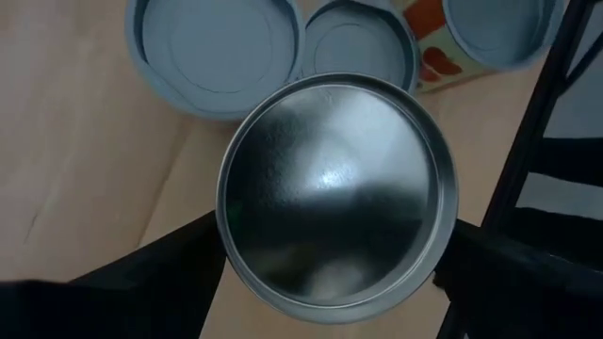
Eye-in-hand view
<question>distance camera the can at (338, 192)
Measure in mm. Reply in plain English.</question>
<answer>As far as I can tell, the can at (338, 192) is 84 mm from the camera.</answer>
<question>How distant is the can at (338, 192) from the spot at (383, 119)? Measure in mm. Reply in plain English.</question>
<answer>Straight-line distance, the spot at (383, 119) to the can at (338, 192): 24 mm.</answer>
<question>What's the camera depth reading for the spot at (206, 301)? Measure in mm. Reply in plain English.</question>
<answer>Relative to the camera, the spot at (206, 301) sits at a depth of 87 mm.</answer>
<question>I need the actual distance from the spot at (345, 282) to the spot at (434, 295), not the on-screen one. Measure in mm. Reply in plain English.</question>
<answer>The actual distance between the spot at (345, 282) and the spot at (434, 295) is close to 144 mm.</answer>
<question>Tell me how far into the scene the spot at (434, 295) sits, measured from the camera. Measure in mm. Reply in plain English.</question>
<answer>Seen from the camera, the spot at (434, 295) lies at a depth of 197 mm.</answer>
